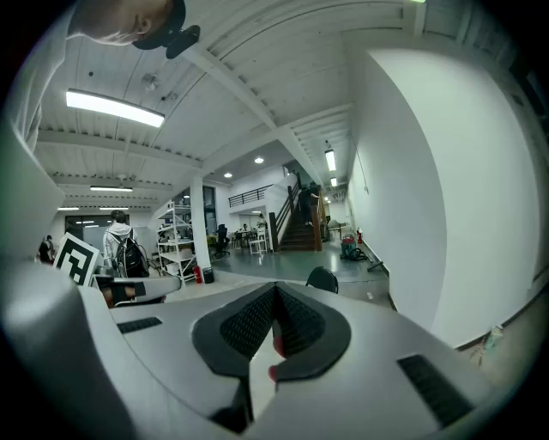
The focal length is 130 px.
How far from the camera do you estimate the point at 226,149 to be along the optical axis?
227.1 centimetres

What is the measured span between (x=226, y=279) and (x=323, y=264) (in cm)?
205.4

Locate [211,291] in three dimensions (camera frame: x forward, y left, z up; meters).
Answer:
(2.229, 1.343, -1.460)

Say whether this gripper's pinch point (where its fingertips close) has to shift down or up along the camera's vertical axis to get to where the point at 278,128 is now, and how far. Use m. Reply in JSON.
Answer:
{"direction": "up", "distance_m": 1.458}

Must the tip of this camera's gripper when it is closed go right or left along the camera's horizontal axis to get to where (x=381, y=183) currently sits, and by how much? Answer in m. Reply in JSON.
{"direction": "right", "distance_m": 1.307}

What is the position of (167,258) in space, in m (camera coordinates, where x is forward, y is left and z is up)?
(2.755, 2.951, -1.048)

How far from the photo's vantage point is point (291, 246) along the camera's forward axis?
404.8 cm

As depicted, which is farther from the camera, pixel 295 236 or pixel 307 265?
pixel 295 236

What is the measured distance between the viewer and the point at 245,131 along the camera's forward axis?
2.03m

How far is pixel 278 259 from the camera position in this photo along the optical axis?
10.284ft

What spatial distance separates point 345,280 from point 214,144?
3.25 m

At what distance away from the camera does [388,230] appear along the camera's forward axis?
1.35m

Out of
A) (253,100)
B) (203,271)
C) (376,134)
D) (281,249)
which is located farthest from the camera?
(281,249)

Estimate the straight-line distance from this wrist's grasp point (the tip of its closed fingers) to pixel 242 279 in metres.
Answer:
2.59

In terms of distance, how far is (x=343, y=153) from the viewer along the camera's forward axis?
311.9 centimetres

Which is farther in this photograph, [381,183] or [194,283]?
[194,283]

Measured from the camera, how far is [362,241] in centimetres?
342.7

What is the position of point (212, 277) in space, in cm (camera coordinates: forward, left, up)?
(273.7, 157.3, -138.6)

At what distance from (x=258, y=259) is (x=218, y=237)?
1.88 meters

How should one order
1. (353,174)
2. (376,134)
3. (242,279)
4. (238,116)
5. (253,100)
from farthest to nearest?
(353,174) > (242,279) > (238,116) > (253,100) > (376,134)

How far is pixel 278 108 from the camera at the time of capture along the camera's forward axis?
159.6 centimetres

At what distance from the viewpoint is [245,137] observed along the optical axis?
2048mm

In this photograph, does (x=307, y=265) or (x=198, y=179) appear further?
(x=198, y=179)

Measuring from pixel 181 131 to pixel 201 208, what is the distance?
183.7 centimetres

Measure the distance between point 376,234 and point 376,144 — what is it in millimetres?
1471

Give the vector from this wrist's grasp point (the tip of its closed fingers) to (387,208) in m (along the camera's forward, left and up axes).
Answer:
(1.198, -1.333, 0.181)

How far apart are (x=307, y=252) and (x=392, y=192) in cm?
273.9
